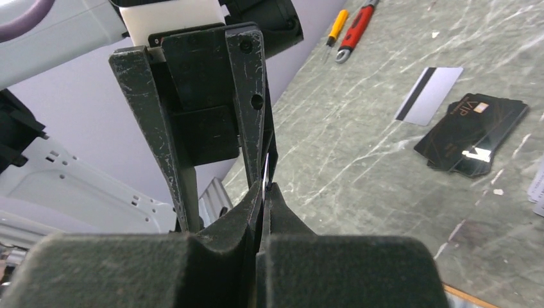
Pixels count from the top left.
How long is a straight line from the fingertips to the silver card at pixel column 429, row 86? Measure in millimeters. 315 millimeters
